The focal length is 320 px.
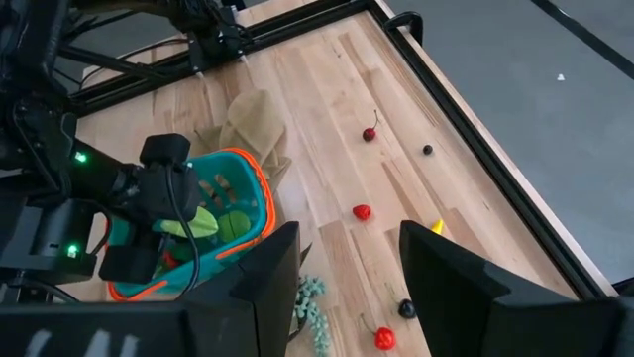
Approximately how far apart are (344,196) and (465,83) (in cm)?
146.2

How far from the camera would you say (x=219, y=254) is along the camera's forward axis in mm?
390

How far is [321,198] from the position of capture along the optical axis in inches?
20.46

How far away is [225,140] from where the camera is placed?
0.577 m

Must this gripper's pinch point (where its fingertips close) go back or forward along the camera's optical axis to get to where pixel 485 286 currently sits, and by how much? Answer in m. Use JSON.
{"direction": "back", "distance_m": 0.047}

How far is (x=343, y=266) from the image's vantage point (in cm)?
46.0

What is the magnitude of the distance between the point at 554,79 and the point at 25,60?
6.483 ft

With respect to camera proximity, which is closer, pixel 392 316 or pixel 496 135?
pixel 392 316

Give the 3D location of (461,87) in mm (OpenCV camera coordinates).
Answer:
(722, -475, 1666)

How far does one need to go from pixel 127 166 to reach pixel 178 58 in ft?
1.809

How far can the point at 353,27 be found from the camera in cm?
72.0

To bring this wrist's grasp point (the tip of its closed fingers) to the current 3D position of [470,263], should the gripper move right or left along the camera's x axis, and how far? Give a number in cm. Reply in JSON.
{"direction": "right", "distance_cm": 2.3}

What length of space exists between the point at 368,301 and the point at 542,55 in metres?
1.860

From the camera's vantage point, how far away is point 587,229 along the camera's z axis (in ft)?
3.976

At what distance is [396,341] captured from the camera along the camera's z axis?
401 millimetres

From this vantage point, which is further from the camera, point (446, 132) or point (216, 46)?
point (216, 46)

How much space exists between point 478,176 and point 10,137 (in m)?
0.530

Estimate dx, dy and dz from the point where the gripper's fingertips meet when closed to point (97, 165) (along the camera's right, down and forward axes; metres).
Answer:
(-0.200, -0.030, 0.158)

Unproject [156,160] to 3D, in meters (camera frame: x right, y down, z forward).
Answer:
(-0.169, -0.019, 0.324)

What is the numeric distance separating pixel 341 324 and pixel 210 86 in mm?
558

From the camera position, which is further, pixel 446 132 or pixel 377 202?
pixel 446 132

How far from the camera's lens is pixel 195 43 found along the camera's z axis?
74.2 centimetres

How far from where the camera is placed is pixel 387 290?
43.3 centimetres

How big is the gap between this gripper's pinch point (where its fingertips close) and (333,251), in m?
0.374

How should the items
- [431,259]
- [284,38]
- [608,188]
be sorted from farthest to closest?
[608,188], [284,38], [431,259]

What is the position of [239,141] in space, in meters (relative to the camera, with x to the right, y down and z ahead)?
(-0.149, -0.067, 0.571)

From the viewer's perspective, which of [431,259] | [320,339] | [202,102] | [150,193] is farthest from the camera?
[202,102]
